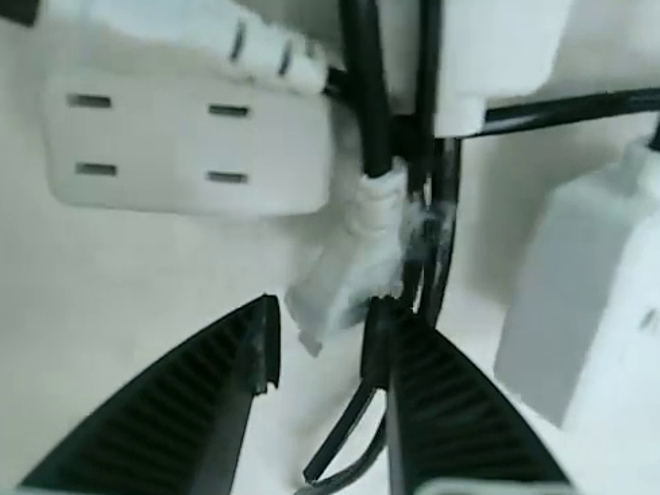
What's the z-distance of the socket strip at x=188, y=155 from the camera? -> 10.0 centimetres, roughly.
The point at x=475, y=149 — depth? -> 12.1 centimetres from the camera.
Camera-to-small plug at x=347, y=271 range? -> It's 11.5 centimetres away.
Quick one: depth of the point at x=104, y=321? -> I'd say 14.8 centimetres.
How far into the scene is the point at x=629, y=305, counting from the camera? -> It's 10.3 centimetres away.
